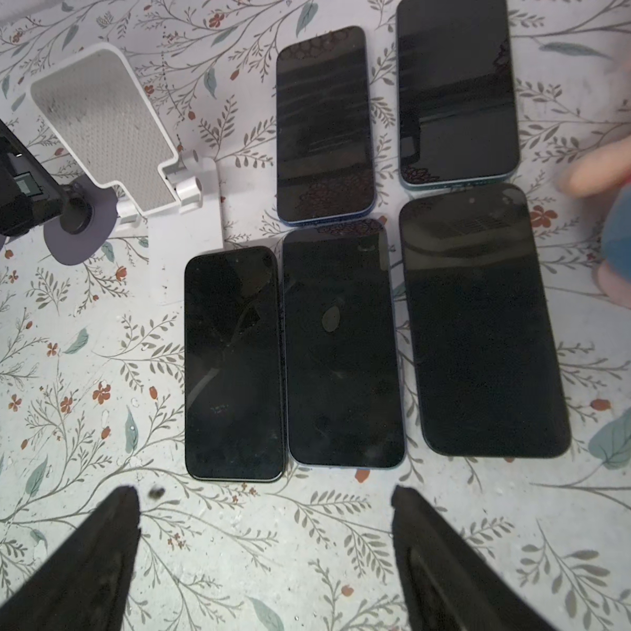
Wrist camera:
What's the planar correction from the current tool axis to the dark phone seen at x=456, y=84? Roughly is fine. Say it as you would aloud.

thirteen centimetres to the right, eleven centimetres up

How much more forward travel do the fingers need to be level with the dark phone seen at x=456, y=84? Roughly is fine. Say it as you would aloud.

twenty-one centimetres

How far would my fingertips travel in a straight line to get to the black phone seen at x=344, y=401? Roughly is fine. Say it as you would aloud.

thirteen centimetres

